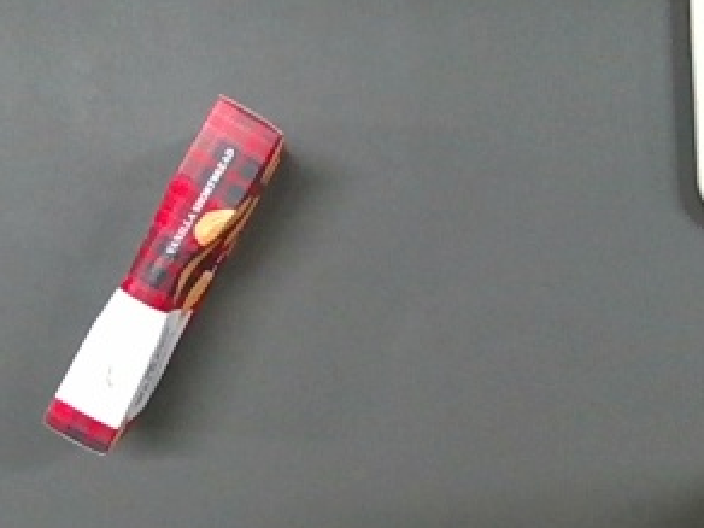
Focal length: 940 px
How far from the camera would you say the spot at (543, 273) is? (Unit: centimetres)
63.8 cm
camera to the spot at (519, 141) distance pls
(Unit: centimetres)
63.6 cm
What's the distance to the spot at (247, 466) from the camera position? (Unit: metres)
0.624 m
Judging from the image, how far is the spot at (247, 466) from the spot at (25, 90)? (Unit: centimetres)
28.9 cm
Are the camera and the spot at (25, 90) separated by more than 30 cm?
yes
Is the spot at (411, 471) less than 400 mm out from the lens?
no
